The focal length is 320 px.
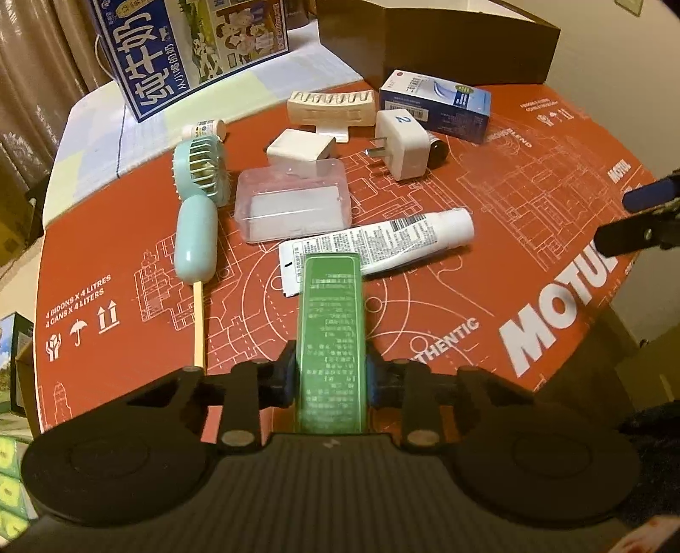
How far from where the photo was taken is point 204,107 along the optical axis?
1.193 feet

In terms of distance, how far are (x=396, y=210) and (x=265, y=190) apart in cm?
10.9

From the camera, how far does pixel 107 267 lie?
9.40 inches

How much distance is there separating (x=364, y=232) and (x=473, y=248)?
86 mm

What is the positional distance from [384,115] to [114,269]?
27.4cm

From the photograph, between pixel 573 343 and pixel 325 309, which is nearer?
pixel 325 309

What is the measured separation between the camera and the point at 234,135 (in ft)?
1.07

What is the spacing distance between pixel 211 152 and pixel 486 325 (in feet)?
0.79

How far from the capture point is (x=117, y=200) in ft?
0.94

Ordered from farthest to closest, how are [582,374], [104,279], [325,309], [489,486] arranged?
[104,279] → [582,374] → [325,309] → [489,486]

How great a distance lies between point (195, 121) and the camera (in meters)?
0.35

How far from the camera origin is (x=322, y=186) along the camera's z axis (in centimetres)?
25.5

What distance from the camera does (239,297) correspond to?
0.22 m

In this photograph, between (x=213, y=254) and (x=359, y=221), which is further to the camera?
(x=359, y=221)

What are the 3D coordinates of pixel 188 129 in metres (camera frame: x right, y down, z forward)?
(-0.159, -0.158, 0.305)

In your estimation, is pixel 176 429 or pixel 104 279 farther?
pixel 104 279

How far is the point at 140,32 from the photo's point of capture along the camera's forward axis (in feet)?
0.88

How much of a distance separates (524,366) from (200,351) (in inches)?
8.44

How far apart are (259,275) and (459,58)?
14.63 inches

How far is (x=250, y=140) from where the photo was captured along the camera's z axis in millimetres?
317

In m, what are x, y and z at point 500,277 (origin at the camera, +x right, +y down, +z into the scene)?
(0.126, 0.005, 0.212)

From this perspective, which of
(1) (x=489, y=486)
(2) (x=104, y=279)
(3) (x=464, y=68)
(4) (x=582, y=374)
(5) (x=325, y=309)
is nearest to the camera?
(1) (x=489, y=486)

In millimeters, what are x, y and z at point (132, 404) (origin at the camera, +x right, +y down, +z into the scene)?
(-54, 37, 69)
